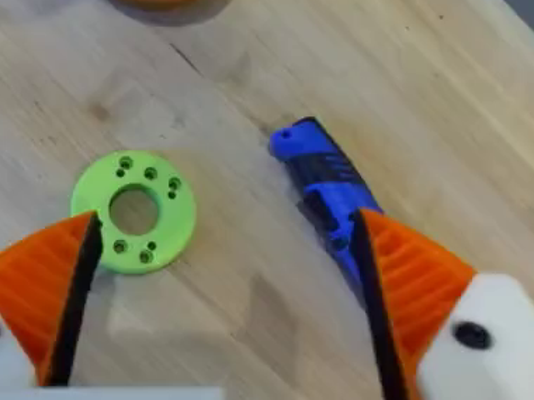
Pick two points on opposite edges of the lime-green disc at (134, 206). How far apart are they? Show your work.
Physical size ≈ 8.8 cm
Opposite edges: (105, 157), (168, 263)
Size in pixels = √((168 − 105)² + (263 − 157)²) = 123 px
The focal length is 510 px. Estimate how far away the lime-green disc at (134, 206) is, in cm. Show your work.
Distance = focal length × physical size / size in pixels = 510 × 8.8 / 123 = 36.5 cm
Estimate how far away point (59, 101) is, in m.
0.385
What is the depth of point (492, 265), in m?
0.467
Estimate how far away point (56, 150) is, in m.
0.377
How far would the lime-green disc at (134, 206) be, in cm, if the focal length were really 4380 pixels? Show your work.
Distance = focal length × physical size / size in pixels = 4380 × 8.8 / 123 = 313.4 cm
